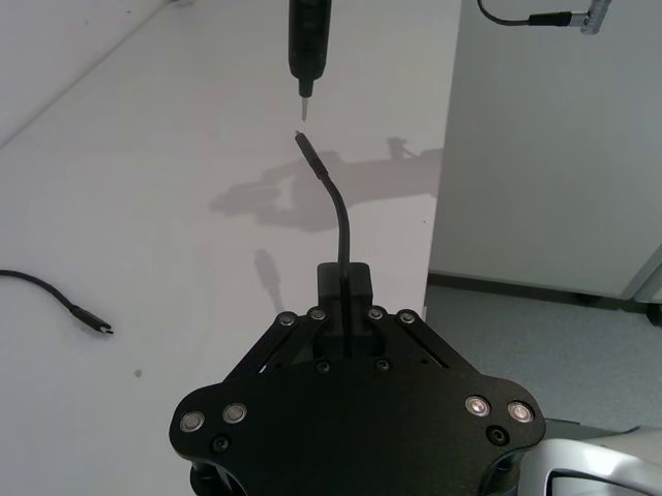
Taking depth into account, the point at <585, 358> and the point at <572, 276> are 24 cm apart.
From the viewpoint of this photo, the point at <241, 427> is 10 cm away.
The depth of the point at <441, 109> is 43 cm.
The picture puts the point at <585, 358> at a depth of 120 cm.
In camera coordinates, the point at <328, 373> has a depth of 11 cm.
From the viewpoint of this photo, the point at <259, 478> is 9 cm away.
